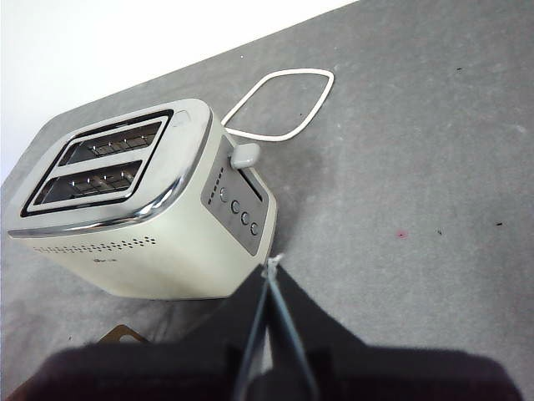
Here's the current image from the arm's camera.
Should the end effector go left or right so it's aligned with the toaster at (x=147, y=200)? Left.
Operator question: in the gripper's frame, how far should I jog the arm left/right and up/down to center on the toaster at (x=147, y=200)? Left by 4.0 inches; down by 1.5 inches.
